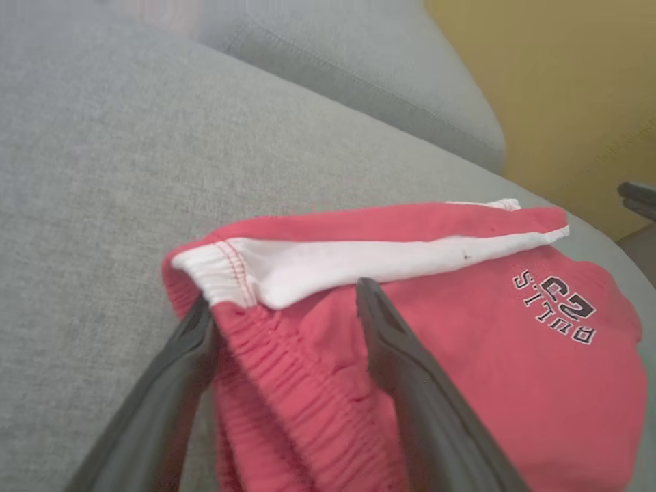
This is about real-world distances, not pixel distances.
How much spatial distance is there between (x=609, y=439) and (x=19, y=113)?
302mm

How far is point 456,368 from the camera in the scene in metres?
0.15

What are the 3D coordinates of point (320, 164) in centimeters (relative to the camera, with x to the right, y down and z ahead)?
(-0.5, -5.2, 21.4)

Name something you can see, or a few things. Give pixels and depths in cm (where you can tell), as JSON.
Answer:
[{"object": "shorts", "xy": [469, 356], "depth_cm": 16.1}, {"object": "yellow wall", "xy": [605, 83], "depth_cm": 59.4}, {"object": "gathered elastic", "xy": [285, 295]}]

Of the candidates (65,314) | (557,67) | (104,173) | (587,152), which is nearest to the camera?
(65,314)

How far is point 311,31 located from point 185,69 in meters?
0.31

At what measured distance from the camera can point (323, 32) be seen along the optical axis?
469 millimetres

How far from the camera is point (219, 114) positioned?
196mm

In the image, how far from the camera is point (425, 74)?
565 millimetres

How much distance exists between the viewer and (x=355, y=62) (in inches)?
19.09

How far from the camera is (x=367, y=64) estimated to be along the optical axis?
1.627 ft

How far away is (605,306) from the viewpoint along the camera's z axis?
0.822 feet

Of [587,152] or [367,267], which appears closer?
[367,267]

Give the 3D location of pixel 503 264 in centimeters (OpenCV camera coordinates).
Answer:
(11.5, 1.2, 23.2)

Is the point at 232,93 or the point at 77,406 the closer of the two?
the point at 77,406

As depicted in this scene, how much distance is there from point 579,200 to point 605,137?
0.372 feet

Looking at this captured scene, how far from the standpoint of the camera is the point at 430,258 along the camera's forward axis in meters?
0.17

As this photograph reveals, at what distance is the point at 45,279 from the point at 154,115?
0.10 meters
